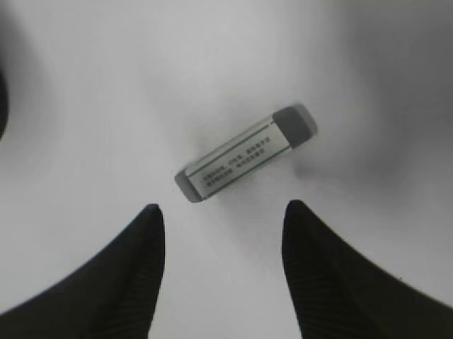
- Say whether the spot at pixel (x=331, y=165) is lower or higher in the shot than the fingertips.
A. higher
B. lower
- A
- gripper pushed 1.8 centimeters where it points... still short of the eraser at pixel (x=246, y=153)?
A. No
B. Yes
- B
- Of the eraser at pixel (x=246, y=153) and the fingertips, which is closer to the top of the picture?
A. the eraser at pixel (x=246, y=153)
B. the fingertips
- A
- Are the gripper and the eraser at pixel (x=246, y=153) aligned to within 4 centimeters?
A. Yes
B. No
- A
